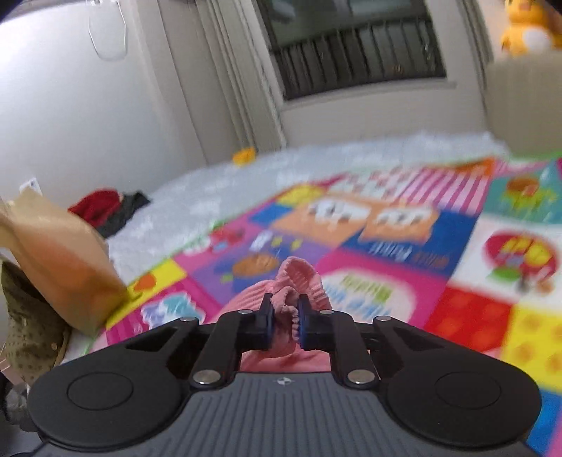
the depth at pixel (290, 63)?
76.3 in
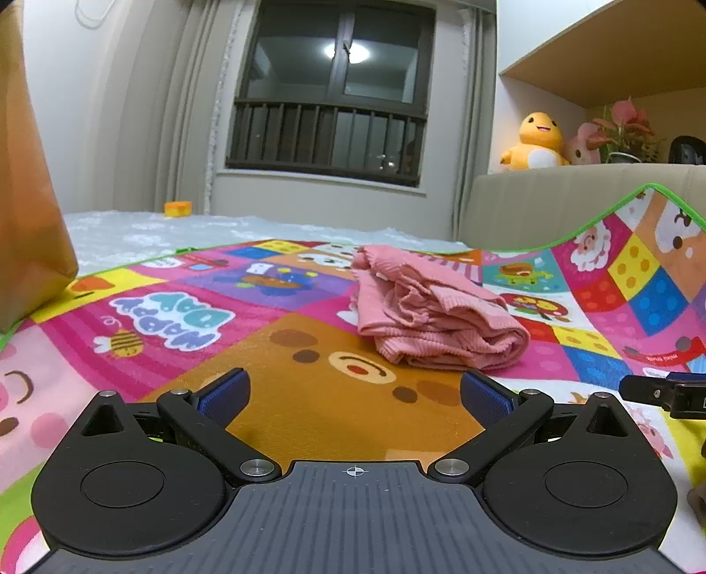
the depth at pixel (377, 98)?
81.1 in
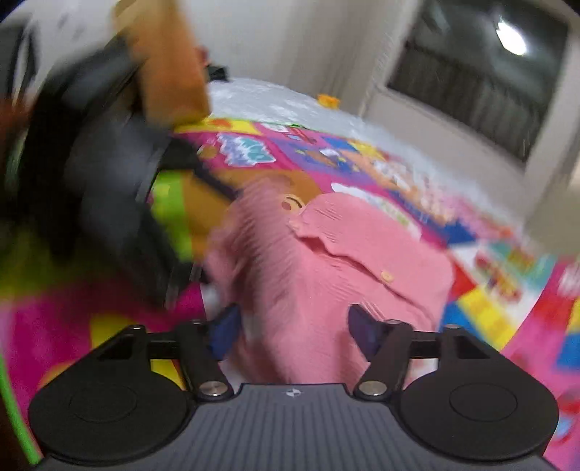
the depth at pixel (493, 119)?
61.5 in
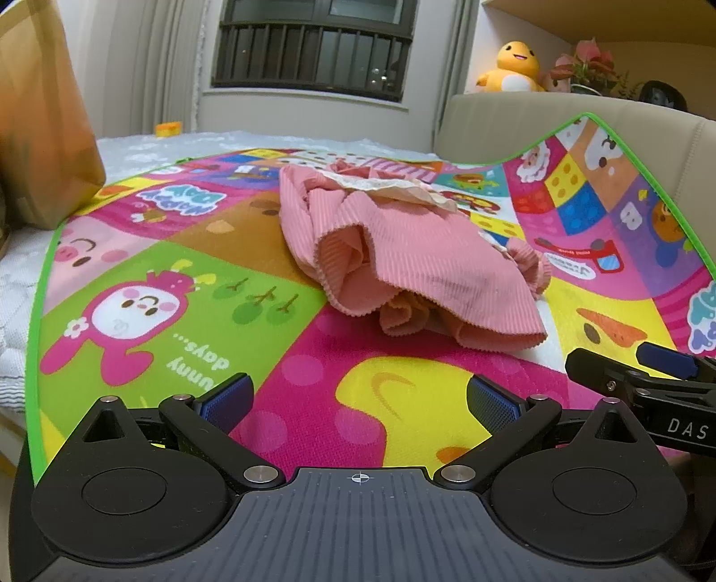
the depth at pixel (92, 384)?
5.5 in
